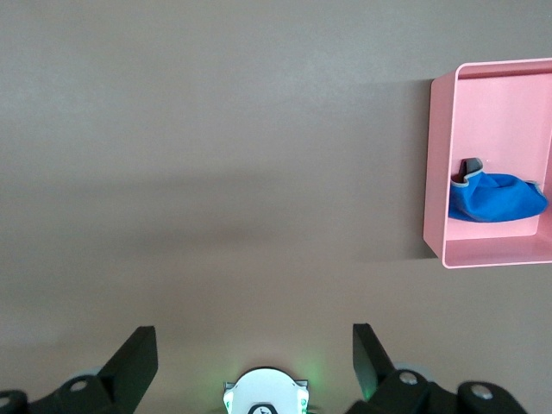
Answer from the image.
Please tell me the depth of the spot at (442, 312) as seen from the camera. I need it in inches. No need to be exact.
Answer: 27 inches
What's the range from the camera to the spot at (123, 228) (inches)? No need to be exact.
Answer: 26 inches
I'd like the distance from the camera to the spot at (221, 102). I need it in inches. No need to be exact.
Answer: 23 inches
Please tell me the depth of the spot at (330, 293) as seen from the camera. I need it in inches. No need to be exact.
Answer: 27 inches
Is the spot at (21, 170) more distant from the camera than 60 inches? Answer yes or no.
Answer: no
